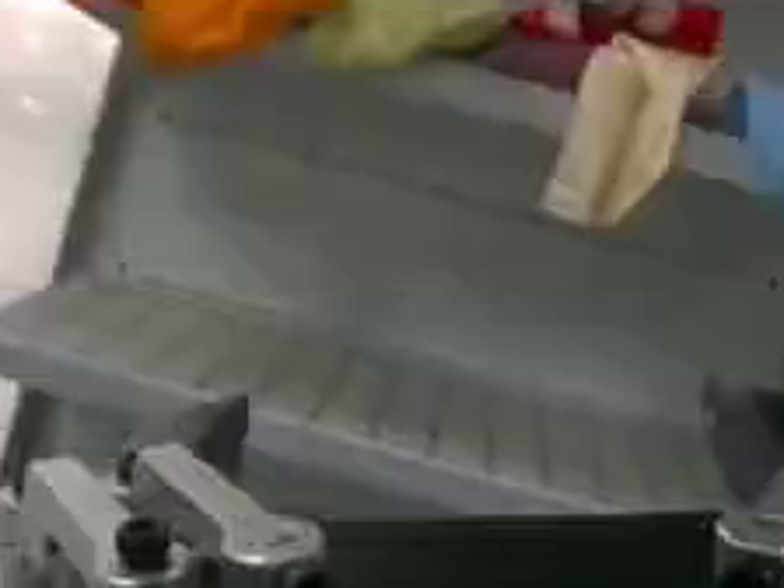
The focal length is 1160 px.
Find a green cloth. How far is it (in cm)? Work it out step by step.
Pixel: (393, 22)
Edges: (320, 21), (505, 21)
Apparent size = 505 - 320 = 185 px
Real size ≈ 17.1 cm
Distance from the camera = focal length × real size / apparent size = 1160 × 17.1 / 185 = 107.2 cm
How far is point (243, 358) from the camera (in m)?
1.240
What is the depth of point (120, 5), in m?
1.077
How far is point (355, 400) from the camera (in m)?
1.202
